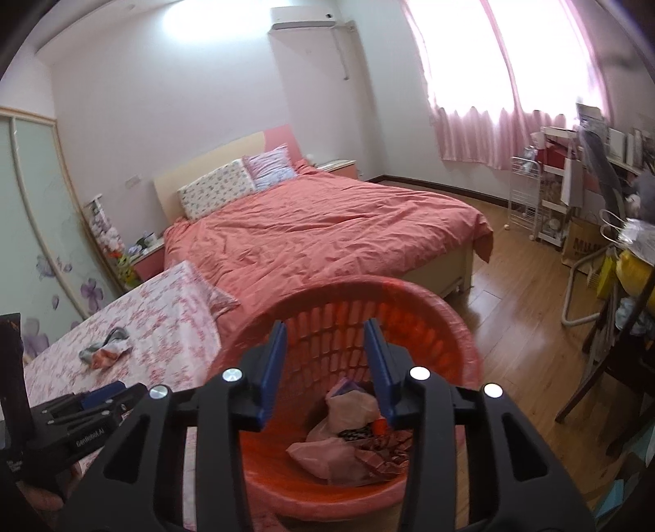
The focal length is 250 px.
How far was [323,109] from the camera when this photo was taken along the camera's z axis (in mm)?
2443

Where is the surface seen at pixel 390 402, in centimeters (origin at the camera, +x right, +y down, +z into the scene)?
(2.1, 4.3, 7.1)

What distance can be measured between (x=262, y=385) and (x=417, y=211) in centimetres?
105.5

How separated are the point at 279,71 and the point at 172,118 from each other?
1.21 m

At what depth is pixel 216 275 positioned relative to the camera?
96.7cm

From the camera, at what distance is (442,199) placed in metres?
1.07

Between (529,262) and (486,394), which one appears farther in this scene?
(529,262)

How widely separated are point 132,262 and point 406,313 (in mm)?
2340

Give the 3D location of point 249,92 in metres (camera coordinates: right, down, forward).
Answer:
(-0.774, -1.771, 2.014)

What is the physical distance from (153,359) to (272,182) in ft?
6.94

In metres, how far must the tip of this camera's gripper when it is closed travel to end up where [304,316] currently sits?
0.22

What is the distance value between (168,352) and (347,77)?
10.624 ft

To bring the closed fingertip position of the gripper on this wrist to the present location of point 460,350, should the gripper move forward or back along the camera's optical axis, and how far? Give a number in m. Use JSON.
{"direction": "forward", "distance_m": 0.064}

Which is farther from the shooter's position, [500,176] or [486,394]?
[500,176]

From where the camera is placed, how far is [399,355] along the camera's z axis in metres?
0.09

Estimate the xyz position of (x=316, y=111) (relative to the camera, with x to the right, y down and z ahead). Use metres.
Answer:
(-0.109, -1.742, 2.418)

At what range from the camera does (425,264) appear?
916 millimetres

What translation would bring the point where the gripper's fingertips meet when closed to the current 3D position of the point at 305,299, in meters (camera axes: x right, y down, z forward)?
(-0.029, 0.006, 0.204)

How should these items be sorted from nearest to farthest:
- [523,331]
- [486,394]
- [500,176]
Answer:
[486,394]
[523,331]
[500,176]

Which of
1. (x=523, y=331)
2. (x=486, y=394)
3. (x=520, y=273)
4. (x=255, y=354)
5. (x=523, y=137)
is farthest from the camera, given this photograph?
(x=523, y=137)

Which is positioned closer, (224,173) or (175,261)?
(175,261)

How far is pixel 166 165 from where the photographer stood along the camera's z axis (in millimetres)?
1911

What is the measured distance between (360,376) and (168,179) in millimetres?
2367

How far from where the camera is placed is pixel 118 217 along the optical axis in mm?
1815

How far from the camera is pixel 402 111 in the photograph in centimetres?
229.8

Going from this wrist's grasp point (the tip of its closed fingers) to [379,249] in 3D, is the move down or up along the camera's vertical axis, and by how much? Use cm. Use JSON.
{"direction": "up", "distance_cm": 9.8}

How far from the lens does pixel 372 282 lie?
1.000 feet
